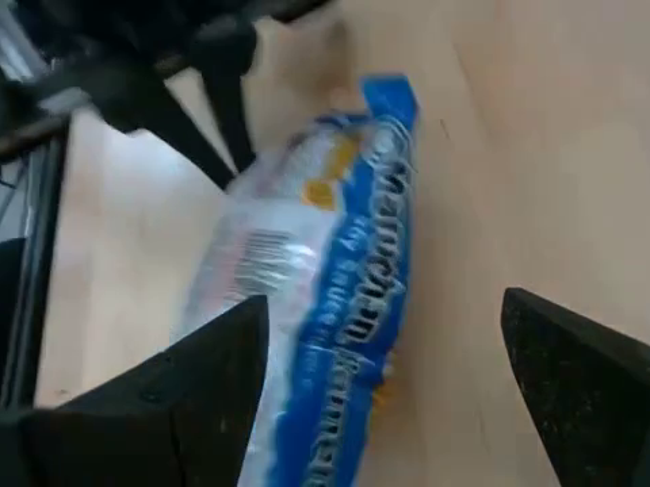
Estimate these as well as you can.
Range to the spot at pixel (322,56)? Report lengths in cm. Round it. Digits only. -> 22
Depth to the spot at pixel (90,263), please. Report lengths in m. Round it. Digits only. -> 0.28
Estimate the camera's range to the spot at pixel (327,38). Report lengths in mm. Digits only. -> 224
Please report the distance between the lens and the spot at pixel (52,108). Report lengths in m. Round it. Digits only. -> 0.18
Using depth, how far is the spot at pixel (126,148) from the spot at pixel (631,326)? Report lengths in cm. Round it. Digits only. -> 29
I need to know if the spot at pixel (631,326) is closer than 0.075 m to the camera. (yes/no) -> no
